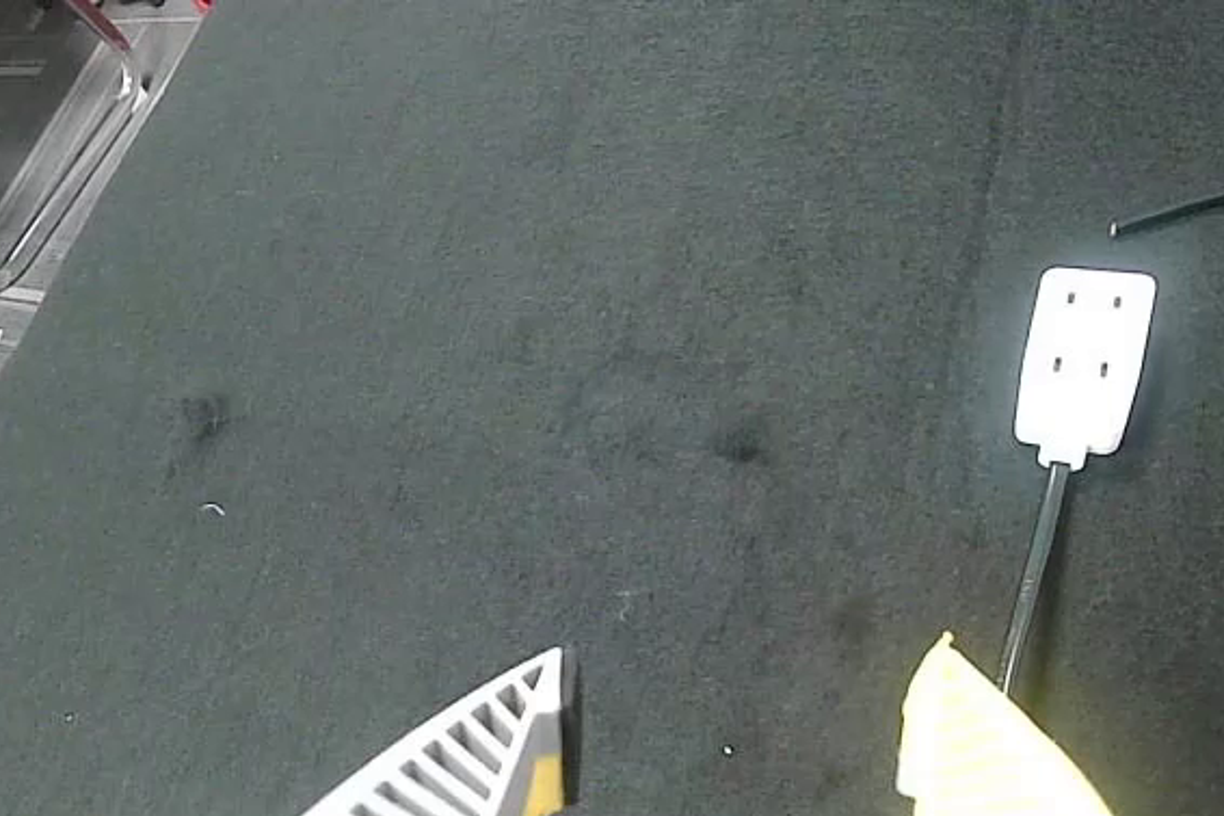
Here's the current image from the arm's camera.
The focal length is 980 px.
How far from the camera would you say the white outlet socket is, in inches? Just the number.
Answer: 10.6
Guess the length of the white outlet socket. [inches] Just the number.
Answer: 2.2
